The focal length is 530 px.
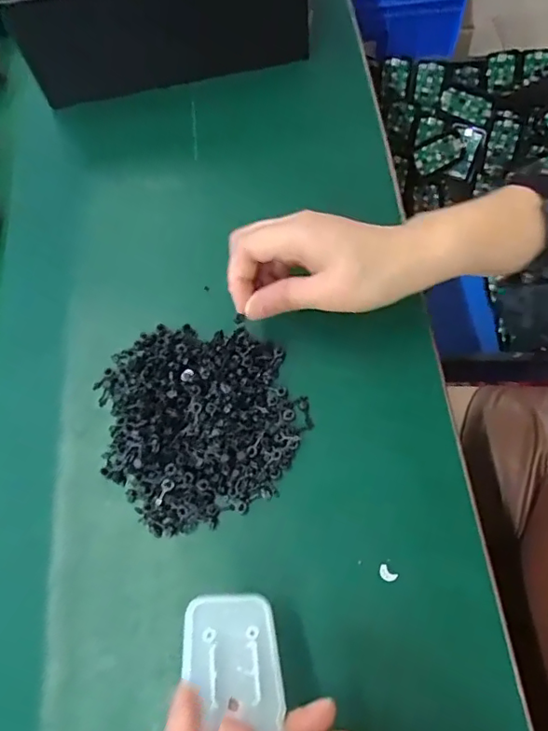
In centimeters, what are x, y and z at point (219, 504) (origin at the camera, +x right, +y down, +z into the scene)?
(-3.1, 8.2, 31.5)

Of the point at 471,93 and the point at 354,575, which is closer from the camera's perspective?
the point at 354,575

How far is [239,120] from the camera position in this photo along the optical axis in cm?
44.5

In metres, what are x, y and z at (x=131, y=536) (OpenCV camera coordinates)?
(-0.082, 0.100, 0.315)

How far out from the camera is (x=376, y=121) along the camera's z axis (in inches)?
17.12

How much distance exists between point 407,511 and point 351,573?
4.8 centimetres

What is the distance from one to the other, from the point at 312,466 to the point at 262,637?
0.332 feet

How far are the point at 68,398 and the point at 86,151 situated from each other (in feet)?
0.691

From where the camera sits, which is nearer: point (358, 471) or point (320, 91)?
point (358, 471)

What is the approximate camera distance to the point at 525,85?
2.069 ft

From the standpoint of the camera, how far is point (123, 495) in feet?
1.060

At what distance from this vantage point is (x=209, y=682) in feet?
0.755

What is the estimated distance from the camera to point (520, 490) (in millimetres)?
406

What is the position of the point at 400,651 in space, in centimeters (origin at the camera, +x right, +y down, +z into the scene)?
(6.8, 15.3, 27.6)

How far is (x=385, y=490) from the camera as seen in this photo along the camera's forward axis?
31.1 centimetres

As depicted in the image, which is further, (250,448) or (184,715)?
(250,448)

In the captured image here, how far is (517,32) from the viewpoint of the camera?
143.0cm

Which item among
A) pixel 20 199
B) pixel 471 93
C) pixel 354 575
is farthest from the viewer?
pixel 471 93

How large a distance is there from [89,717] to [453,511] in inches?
8.90

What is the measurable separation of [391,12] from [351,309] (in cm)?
81.2

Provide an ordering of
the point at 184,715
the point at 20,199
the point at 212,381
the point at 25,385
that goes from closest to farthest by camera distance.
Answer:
the point at 184,715
the point at 212,381
the point at 25,385
the point at 20,199

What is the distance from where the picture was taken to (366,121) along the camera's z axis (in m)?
0.439

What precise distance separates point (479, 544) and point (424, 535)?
0.031 metres
